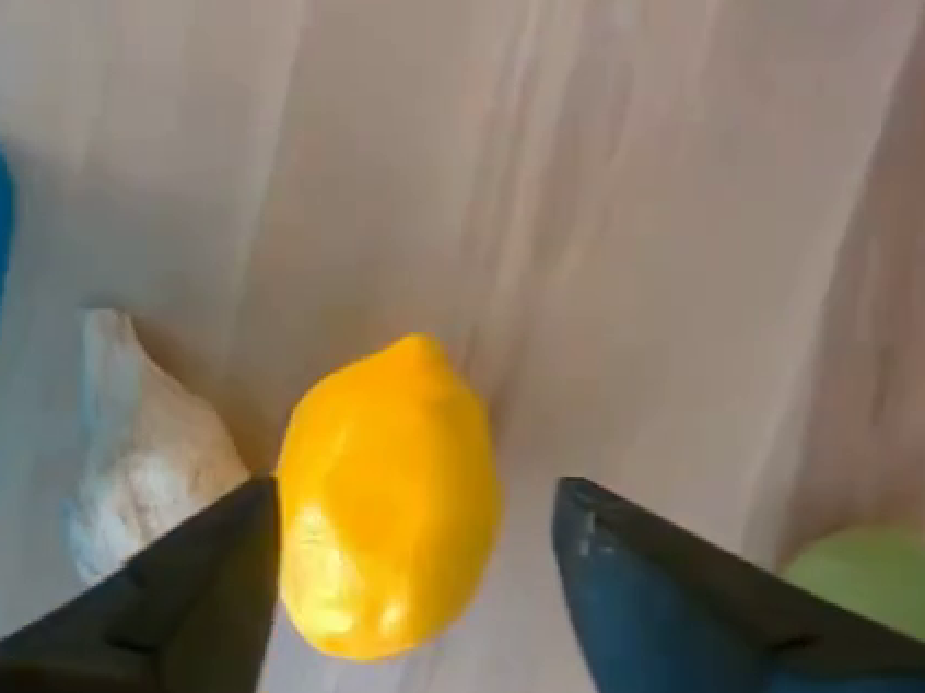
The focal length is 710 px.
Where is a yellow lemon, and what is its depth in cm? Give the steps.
Pixel: (388, 473)
Edge pixels: (383, 351), (394, 653)
Span in the image = √((394 - 383)² + (653 - 351)²) = 302 px
Real span ≈ 6.0 cm
Depth = focal length × real span / span in the image = 710 × 6.0 / 302 = 14.1 cm
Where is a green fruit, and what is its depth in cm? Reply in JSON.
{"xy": [869, 569], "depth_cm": 15.1}
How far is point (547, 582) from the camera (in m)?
0.178
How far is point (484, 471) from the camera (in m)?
0.140
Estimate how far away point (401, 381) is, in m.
0.138
